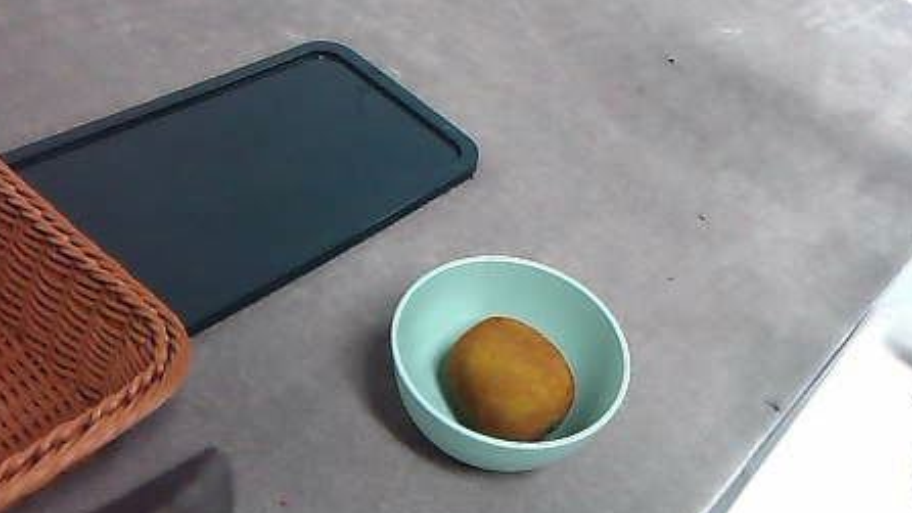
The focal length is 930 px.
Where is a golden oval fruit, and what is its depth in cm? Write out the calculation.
Pixel: (508, 377)
Edge pixels: (456, 341), (559, 424)
Size in the image = sqrt((559 - 456)^2 + (424 - 341)^2) = 132 px
Physical size: about 6.9 cm
Distance from the camera = focal length * physical size / size in the image = 930 * 6.9 / 132 = 48.6 cm
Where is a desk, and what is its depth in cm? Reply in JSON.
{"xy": [726, 125], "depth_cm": 75.2}
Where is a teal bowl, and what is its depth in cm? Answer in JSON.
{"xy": [426, 368], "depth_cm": 48.7}
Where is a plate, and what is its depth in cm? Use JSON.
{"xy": [246, 176], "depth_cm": 56.6}
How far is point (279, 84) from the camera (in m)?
0.633
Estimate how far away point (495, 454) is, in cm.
44.3
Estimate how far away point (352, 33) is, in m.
0.705
